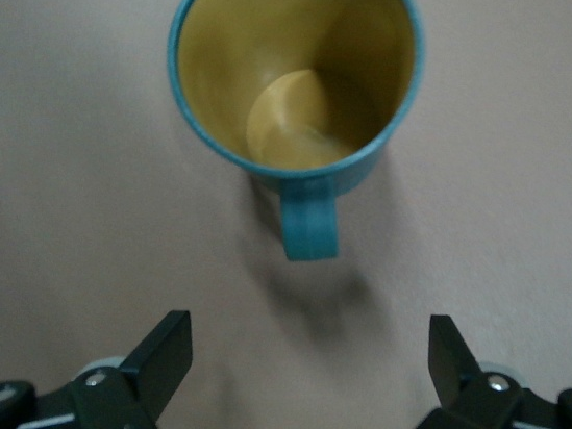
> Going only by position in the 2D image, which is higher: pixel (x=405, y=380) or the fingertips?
In the 2D image, the fingertips appear higher than pixel (x=405, y=380).
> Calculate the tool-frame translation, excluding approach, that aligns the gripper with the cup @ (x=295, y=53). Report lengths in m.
It's 0.011 m left and 0.124 m up.
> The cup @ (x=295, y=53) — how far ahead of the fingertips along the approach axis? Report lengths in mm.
Close to 52 mm.
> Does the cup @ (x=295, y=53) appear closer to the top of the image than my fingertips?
Yes.
